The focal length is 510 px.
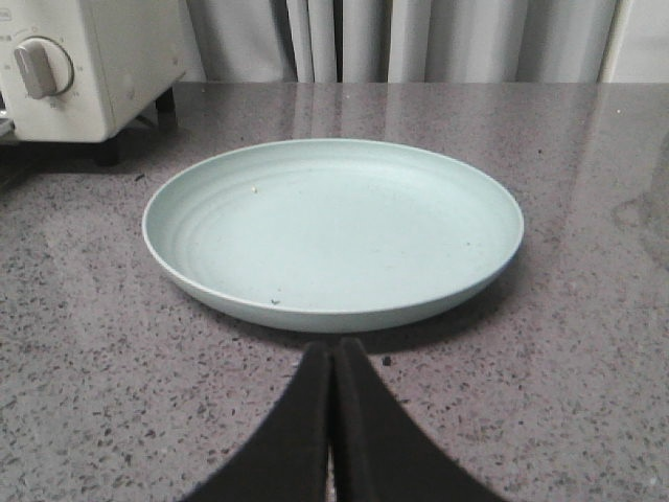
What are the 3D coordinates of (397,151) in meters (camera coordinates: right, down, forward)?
(0.041, -0.062, 0.357)

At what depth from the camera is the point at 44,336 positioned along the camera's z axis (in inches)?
8.82

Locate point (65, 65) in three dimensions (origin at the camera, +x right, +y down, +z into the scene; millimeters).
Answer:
(-173, -111, 328)

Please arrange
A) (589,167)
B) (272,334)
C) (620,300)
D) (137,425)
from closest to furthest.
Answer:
(137,425) < (272,334) < (620,300) < (589,167)

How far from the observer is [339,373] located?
96mm

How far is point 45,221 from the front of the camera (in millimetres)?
314

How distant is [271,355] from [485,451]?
3.58 inches

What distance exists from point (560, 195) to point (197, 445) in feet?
0.94

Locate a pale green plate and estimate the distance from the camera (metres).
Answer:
(336, 224), 0.308 metres

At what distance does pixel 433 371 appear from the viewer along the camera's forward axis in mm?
207

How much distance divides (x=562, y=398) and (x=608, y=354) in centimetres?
3.8

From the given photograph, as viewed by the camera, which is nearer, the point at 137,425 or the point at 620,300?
the point at 137,425

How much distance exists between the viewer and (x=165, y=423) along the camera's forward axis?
0.18 m

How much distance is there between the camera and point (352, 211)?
1.052ft

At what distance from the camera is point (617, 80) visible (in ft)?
2.13

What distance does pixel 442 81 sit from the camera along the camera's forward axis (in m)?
0.66

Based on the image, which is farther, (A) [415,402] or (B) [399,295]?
(B) [399,295]
